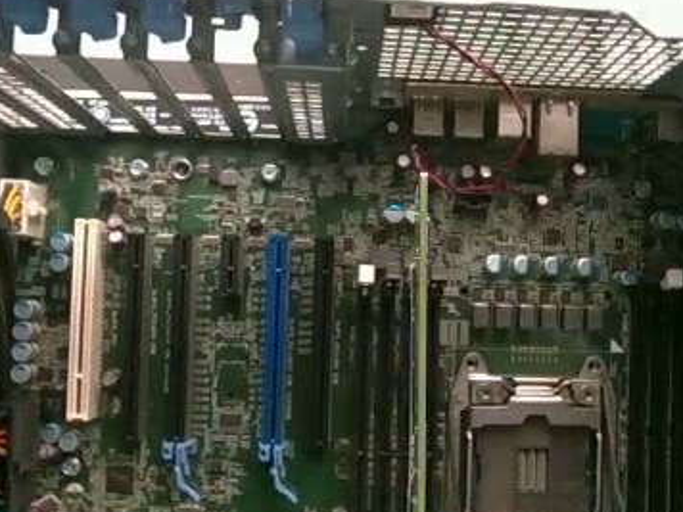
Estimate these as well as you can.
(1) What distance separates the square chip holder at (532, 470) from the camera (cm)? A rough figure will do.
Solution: 33 centimetres
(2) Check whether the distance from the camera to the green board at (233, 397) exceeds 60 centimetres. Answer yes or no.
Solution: no
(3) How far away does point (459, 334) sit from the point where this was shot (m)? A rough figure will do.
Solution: 0.34 metres
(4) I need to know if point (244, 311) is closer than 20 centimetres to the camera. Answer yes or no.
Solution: no
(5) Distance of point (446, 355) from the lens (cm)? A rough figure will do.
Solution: 34 centimetres
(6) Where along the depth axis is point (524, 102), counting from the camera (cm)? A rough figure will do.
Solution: 32 centimetres
